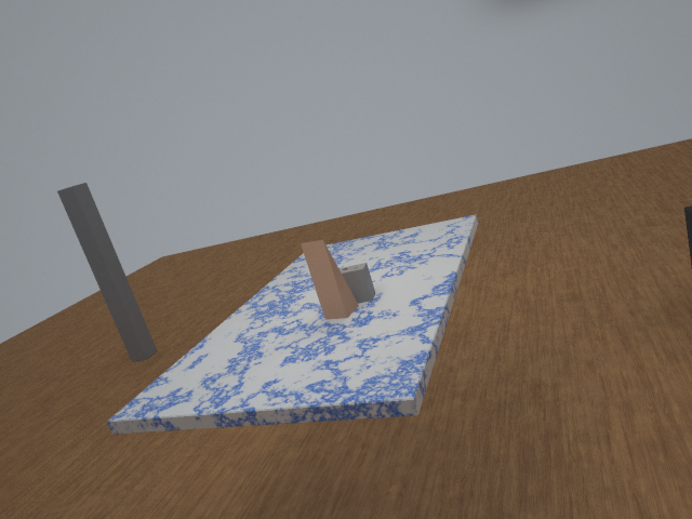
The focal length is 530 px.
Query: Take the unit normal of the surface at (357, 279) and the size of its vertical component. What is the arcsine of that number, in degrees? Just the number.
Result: 0
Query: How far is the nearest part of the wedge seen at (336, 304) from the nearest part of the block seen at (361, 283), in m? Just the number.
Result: 0.008
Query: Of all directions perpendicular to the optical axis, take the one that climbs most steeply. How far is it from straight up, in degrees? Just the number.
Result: 15
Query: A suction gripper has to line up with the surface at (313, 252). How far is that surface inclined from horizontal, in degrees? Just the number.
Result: 90
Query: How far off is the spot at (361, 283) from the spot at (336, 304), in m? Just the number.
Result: 0.085
